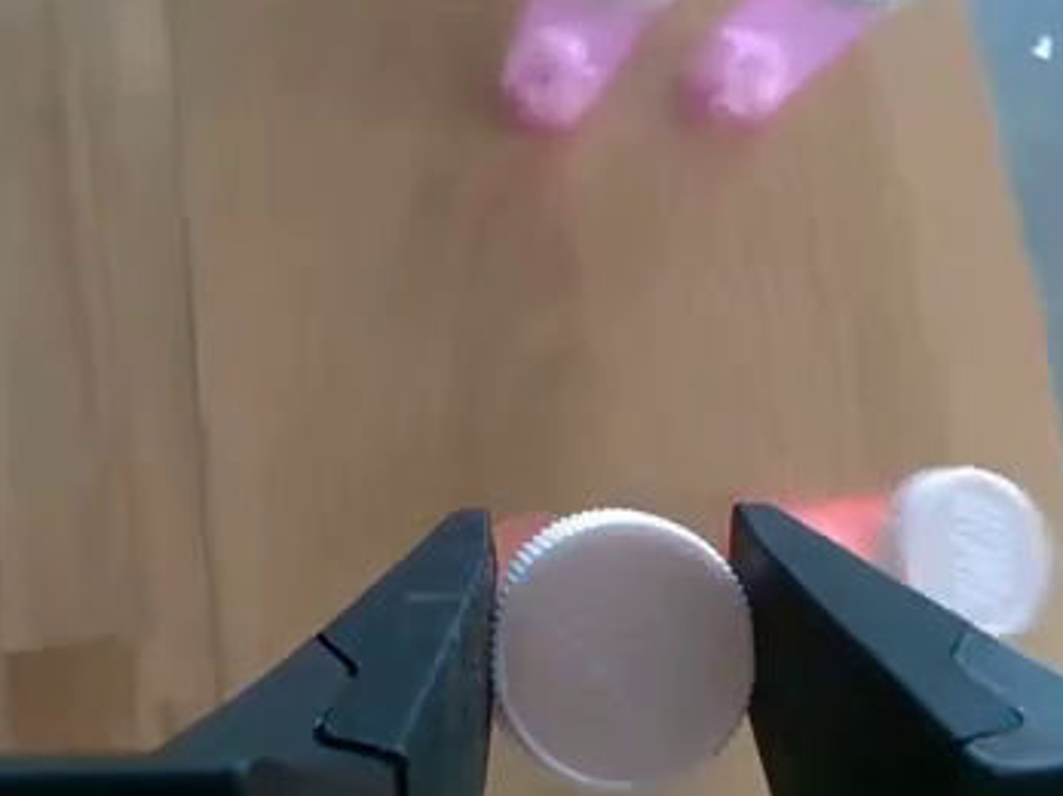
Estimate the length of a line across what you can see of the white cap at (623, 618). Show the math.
True size ≈ 2.5 cm
Edges: (623, 512), (623, 788)
Size in the image = 788 - 512 = 276 px
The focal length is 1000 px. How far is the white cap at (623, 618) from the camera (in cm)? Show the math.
Depth = focal length · true size / size in the image = 1000 · 2.5 / 276 = 9.1 cm
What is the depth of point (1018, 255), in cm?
24.3
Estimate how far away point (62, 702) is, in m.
0.305
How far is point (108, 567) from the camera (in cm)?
31.5
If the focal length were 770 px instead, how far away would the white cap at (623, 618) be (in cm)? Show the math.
Depth = focal length · true size / size in the image = 770 · 2.5 / 276 = 7.0 cm
